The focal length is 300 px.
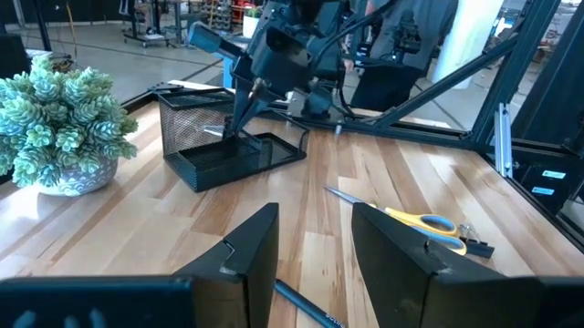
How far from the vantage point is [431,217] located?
15.21 inches

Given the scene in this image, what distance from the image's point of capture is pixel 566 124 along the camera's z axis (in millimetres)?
2329

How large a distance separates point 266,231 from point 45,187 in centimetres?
35.0

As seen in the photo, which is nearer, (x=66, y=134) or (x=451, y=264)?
(x=451, y=264)

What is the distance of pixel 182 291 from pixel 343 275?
286mm

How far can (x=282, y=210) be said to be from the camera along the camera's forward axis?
37.8 centimetres

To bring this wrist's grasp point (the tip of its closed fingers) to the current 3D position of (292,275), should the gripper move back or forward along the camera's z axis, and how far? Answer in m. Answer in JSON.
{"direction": "forward", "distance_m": 0.179}

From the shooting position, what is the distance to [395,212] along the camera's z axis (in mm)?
389

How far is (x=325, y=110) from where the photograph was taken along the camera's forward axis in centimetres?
64.5

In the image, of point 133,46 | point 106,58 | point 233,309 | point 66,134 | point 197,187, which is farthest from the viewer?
point 133,46

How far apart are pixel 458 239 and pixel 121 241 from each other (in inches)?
15.06

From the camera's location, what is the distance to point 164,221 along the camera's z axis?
0.329 m

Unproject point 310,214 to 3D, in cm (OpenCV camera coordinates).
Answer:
(2.1, 6.1, 37.6)

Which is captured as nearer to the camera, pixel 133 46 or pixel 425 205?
pixel 425 205

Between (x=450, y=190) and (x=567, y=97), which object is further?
(x=567, y=97)

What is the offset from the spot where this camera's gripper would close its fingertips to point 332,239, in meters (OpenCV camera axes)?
(0.034, 0.065, 0.232)

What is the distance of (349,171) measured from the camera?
49.1 cm

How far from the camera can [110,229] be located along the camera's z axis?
30.8cm

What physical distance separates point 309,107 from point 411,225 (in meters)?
0.362

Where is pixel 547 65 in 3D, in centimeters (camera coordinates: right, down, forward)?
(213.3, -85.8, 246.4)

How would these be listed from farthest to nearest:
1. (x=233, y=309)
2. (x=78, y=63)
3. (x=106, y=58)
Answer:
(x=106, y=58)
(x=78, y=63)
(x=233, y=309)

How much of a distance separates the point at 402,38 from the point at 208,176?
1.332 metres

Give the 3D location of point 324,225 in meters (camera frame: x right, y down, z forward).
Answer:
(0.037, 0.072, 0.361)

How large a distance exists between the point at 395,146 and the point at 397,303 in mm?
577

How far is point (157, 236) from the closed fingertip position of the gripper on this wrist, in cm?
25.7

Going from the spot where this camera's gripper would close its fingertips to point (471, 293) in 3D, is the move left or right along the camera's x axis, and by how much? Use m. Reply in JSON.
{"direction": "right", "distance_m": 0.019}

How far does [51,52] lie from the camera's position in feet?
11.196
